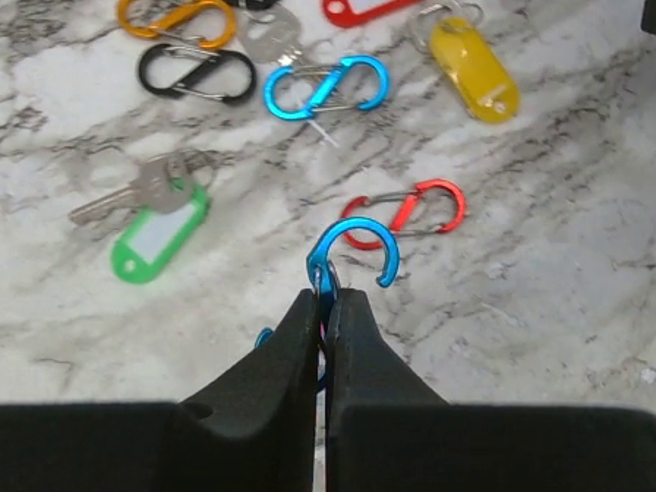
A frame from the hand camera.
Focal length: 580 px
(1) In a mirrored copy of this image, which would be further left, the blue S-shaped carabiner near (x=318, y=103) or the orange carabiner near (x=188, y=8)?
Solution: the blue S-shaped carabiner
(2) From the camera's view, which side of the blue S-shaped carabiner near (x=318, y=103) faces away from the orange carabiner near (x=188, y=8), right or left, so a sideways reach there won't hit the orange carabiner near (x=188, y=8)?
Solution: right
(3) To blur out the yellow key tag near (x=461, y=51) for privacy, which half of the image should I blur, left or right?
Solution: right
(4) If the robot collected items in top-down order as shown in the photo, which of the orange carabiner near (x=188, y=8) or the blue S-shaped carabiner near (x=318, y=103) would be collected earlier?
Solution: the orange carabiner
